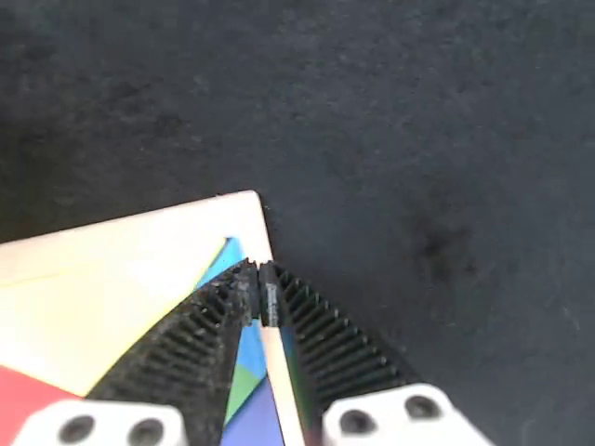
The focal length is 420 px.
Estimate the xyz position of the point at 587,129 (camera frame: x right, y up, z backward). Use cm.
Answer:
(10.3, 3.1, -14.8)

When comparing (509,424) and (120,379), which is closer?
(120,379)

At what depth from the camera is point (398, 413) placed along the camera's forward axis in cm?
7.5

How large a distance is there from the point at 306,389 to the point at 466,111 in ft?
0.334

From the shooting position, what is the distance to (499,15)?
0.130 metres

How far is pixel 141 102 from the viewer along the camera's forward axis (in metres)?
0.119

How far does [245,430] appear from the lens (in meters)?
0.150

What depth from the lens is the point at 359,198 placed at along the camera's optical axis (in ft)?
0.461

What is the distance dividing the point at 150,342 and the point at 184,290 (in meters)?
0.038

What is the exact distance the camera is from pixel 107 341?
0.132 metres

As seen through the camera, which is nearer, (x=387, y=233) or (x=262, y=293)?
(x=262, y=293)

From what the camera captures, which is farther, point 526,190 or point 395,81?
point 526,190

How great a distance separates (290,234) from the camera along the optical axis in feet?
0.460

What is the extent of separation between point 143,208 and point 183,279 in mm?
25

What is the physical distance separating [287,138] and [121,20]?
0.180 feet

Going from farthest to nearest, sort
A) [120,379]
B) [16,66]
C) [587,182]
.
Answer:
[587,182] → [16,66] → [120,379]

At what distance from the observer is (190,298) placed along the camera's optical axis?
0.356 feet

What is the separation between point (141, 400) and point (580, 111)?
16.0 cm

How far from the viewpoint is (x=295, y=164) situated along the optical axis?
0.133m

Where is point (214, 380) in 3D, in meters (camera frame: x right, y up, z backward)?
(-0.016, -0.033, -0.086)

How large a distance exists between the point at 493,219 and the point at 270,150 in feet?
0.278

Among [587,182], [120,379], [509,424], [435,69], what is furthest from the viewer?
[509,424]

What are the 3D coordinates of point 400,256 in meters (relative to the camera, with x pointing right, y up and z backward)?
(0.038, -0.014, -0.150)
